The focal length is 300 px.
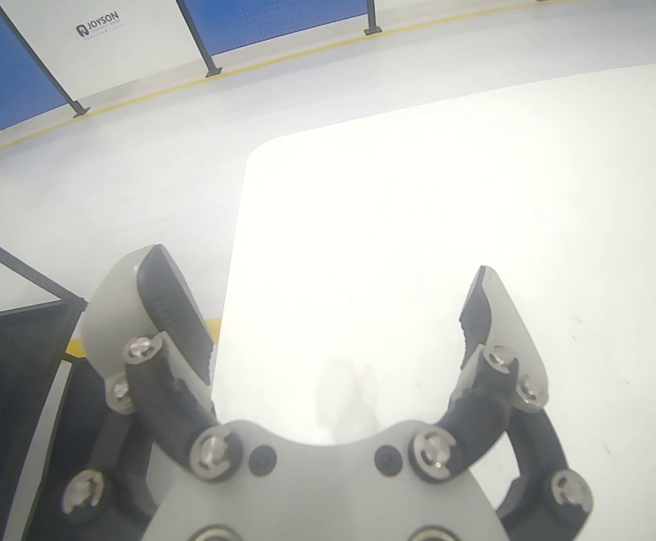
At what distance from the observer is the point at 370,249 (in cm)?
29.7

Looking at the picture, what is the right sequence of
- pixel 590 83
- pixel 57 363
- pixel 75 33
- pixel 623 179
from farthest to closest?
pixel 75 33
pixel 57 363
pixel 590 83
pixel 623 179

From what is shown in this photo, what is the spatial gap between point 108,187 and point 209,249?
1.109 m

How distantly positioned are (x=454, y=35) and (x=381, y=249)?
260.7 centimetres

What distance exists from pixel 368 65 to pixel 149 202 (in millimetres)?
1759

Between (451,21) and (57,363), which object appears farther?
(451,21)

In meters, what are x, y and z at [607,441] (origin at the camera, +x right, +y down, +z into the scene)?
(0.176, 0.109, 0.176)

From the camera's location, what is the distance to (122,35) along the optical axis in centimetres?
228.8

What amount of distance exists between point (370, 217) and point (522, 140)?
215 millimetres

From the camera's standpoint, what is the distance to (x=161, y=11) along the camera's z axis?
2166mm

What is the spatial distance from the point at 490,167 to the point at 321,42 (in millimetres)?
2814

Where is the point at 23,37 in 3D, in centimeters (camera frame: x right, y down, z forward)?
(-264.5, -200.0, 219.8)

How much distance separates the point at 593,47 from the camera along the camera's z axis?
5.313 ft

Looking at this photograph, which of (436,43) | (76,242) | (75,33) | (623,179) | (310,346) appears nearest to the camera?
(310,346)

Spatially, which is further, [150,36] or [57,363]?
[150,36]

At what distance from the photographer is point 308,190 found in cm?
36.8

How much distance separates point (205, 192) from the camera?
163.3cm

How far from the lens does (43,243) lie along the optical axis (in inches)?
66.59

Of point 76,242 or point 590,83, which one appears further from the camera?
point 76,242

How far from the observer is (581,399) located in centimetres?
19.2

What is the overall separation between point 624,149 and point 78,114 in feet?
13.210

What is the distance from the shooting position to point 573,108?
0.353m

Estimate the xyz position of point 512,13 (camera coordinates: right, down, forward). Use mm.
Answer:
(1444, -2003, 2066)
